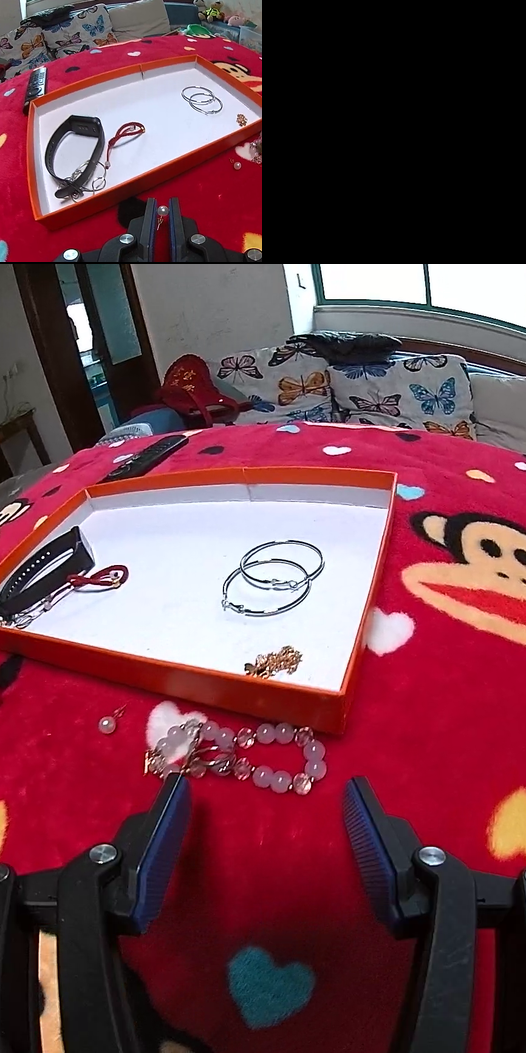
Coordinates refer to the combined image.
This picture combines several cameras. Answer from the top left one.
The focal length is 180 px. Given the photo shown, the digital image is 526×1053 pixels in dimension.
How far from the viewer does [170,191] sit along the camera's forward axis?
15.7 centimetres

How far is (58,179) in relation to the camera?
16.3 cm

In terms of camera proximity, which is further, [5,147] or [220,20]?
[220,20]

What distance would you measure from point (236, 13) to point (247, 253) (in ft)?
7.451

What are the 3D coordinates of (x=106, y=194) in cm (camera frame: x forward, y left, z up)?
(13.4, 2.0, -4.8)

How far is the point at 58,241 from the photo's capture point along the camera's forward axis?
130 millimetres

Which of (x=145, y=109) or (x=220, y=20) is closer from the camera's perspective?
(x=145, y=109)

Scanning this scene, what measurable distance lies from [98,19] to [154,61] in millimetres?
1458

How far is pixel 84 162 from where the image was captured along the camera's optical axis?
190 millimetres

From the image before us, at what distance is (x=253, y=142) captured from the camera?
0.616ft

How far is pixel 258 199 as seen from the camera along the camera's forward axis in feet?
0.447

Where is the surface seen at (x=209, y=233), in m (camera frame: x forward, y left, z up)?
(0.123, -0.062, -0.083)

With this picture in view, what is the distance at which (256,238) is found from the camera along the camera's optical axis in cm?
11.0

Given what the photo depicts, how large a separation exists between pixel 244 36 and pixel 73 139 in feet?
5.965

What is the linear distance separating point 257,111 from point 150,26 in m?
1.688

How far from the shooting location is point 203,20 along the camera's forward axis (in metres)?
1.762

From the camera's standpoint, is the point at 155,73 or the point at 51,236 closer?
the point at 51,236
